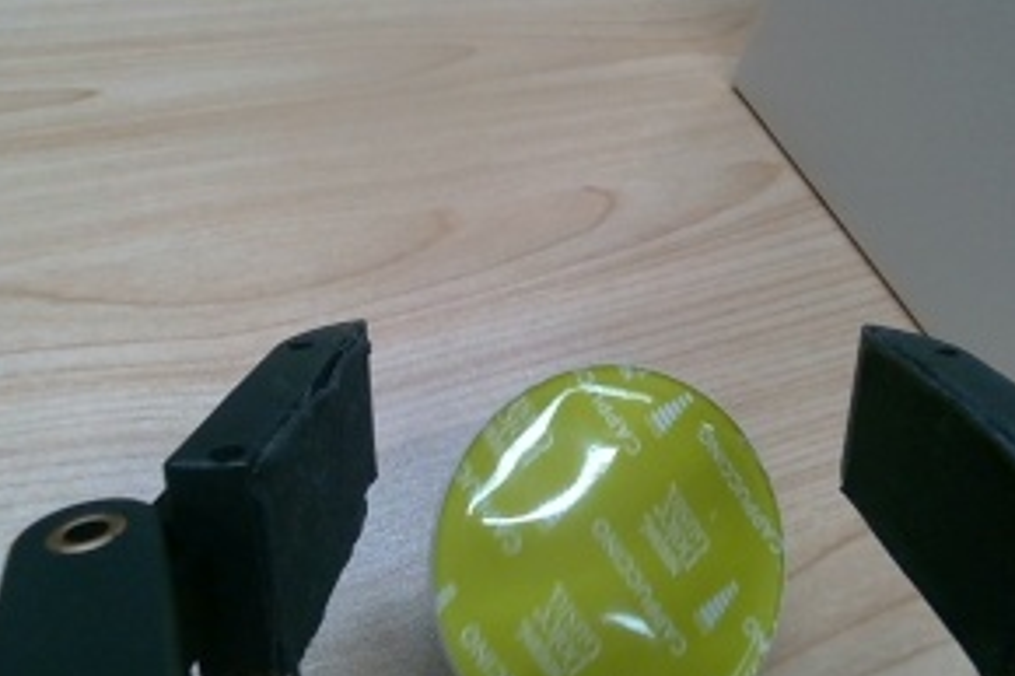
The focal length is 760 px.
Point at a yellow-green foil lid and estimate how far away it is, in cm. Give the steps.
Pixel: (610, 530)
Opposite edges: (435, 558), (782, 558)
Size in the image = 782 - 435 = 347 px
Real size ≈ 4.6 cm
Depth = focal length * real size / size in the image = 760 * 4.6 / 347 = 10.1 cm
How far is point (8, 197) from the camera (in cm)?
16.4
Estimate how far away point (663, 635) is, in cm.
9.5
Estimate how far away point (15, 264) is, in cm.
15.5
